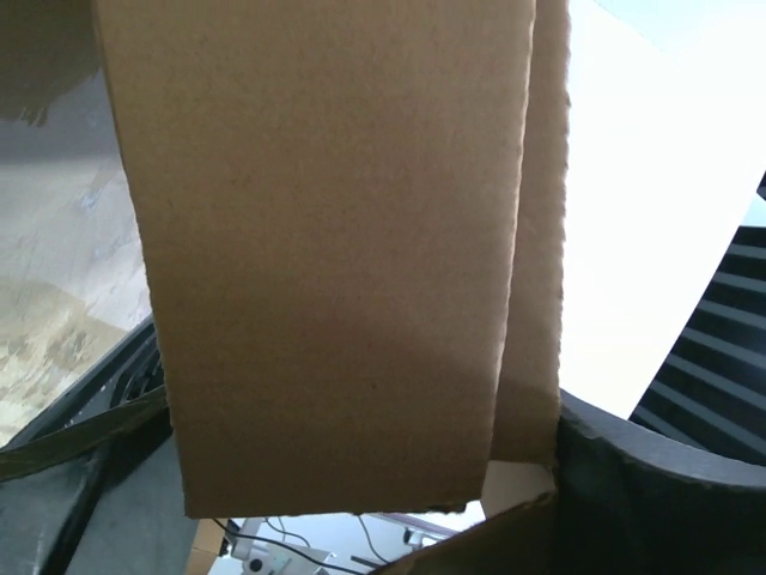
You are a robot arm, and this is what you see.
<question>Distance of the small cardboard box located at <347, 167> from the gripper fingertips?</question>
<answer>roughly 8.7 cm</answer>
